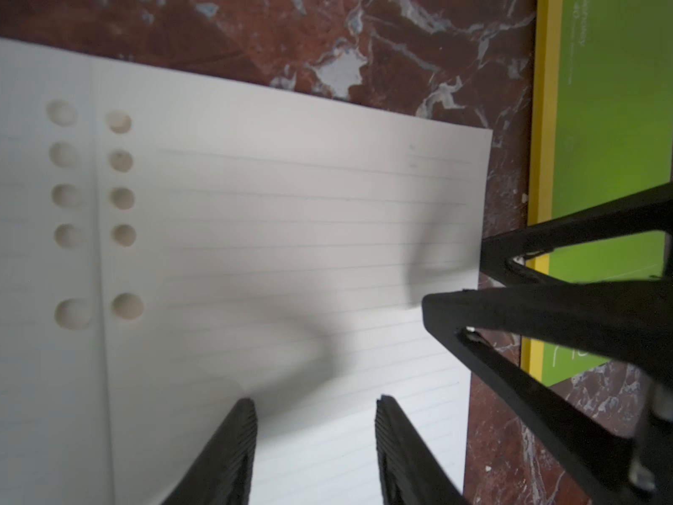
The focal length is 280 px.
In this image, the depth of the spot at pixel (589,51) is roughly 16cm.
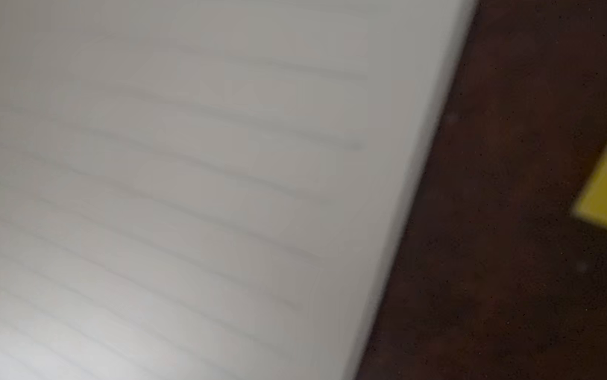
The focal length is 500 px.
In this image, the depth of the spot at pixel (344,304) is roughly 8cm.
